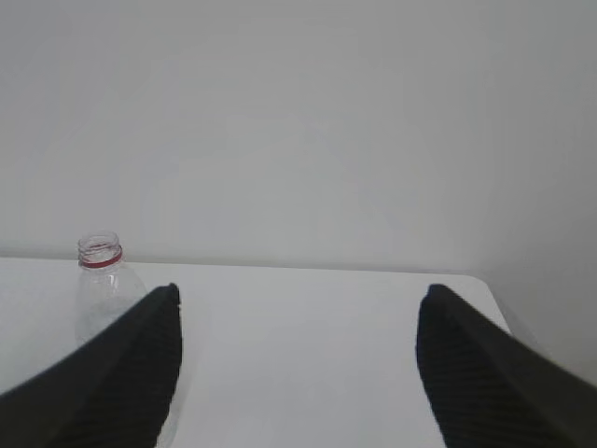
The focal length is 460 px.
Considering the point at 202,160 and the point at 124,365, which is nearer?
the point at 124,365

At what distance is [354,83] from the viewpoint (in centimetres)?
59.4

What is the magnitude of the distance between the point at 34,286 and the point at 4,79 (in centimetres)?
29.3

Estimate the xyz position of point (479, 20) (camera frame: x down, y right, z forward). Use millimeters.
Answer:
(-221, 212, 545)

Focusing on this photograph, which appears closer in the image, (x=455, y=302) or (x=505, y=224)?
(x=455, y=302)

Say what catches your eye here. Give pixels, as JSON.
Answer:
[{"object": "water bottle", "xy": [105, 297]}]

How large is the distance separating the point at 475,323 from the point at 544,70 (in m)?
0.568

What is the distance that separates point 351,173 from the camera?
2.155 ft

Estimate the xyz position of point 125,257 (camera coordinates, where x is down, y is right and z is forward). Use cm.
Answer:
(8.3, -28.9, 76.0)

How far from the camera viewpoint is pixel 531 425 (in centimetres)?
6.9

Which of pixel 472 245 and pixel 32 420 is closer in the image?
pixel 32 420

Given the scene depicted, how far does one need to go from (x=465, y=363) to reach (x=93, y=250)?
1.086 ft

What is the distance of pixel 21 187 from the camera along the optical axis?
71.4 centimetres

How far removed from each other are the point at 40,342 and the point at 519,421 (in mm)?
621

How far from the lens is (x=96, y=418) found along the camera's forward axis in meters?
0.072

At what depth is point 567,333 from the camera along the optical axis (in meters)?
0.751

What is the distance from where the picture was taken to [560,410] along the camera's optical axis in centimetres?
6.7

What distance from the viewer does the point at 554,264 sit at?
692 millimetres
